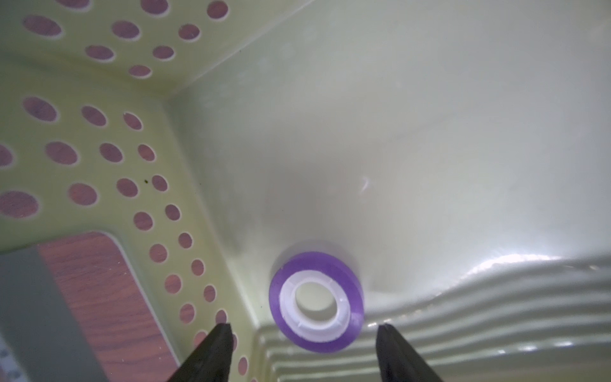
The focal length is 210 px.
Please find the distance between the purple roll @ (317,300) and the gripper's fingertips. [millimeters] about 27 mm
